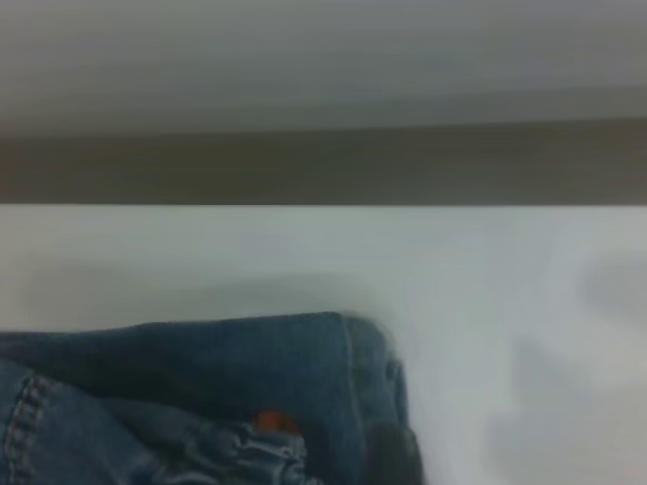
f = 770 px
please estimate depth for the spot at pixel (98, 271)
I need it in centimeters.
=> approximately 39.8 cm
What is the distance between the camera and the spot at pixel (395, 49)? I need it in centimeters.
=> approximately 38.2 cm
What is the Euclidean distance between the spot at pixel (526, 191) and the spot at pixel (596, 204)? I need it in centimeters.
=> approximately 3.4 cm
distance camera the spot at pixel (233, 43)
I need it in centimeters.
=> approximately 38.8 cm
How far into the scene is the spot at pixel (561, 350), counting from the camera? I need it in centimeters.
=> approximately 34.7 cm
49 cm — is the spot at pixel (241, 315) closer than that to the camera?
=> yes
